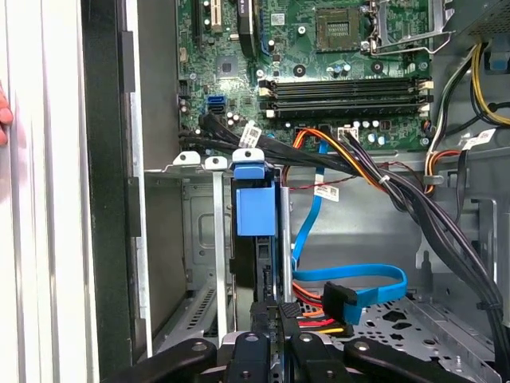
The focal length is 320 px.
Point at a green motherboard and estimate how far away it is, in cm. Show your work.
Pixel: (311, 39)
Opposite edges: (180, 71), (429, 76)
Span in pixels = √((429 - 180)² + (76 - 71)²) = 249 px
True span ≈ 24.5 cm
Depth = focal length · true span / span in pixels = 320 · 24.5 / 249 = 31.5 cm
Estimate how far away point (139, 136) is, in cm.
16.8
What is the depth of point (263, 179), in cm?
17.9
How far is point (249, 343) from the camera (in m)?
0.108
